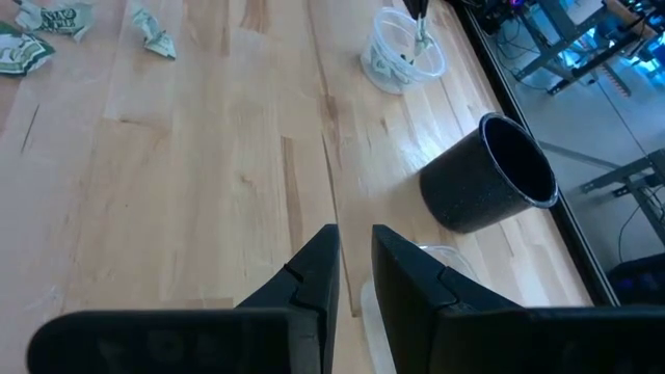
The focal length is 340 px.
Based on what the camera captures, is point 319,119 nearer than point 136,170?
No

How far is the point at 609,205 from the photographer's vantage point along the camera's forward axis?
8.511ft

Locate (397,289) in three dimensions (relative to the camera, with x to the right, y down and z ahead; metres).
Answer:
(0.016, 0.024, 0.079)

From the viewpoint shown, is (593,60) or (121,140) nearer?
(121,140)

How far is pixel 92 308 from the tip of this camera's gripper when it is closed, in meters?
0.162

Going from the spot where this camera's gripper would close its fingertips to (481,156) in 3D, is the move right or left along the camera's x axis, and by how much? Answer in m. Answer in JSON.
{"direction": "right", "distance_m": 0.121}

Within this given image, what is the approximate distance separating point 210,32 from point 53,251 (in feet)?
0.741

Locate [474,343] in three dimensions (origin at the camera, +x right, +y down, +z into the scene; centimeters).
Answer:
(2.0, 2.2, 4.7)

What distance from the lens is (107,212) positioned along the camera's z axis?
20.3 cm

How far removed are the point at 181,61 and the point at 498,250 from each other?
37.1 cm

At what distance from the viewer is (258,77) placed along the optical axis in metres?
0.318

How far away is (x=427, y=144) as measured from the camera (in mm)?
404

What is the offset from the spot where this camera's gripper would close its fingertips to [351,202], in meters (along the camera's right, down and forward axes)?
(0.008, -0.004, 0.195)

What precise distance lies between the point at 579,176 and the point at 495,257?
9.318 ft

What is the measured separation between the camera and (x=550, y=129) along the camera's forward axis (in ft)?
9.114

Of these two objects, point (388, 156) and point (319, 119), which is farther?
point (388, 156)

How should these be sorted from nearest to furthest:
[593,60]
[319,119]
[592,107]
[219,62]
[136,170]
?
1. [136,170]
2. [219,62]
3. [319,119]
4. [593,60]
5. [592,107]

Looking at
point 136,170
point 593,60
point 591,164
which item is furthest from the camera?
point 593,60

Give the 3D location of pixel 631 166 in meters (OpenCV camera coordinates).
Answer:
(2.094, -0.131, 2.331)

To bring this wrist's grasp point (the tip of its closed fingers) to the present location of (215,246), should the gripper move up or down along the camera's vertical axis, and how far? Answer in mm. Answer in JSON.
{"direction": "down", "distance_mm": 22}

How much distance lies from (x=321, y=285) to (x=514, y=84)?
3.339 metres

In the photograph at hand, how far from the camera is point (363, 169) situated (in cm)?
33.0

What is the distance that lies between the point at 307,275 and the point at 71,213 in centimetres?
19.0

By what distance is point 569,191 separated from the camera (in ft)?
7.845

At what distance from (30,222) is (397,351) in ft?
0.679

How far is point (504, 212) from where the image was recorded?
0.306 m

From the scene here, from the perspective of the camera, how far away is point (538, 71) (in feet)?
10.169
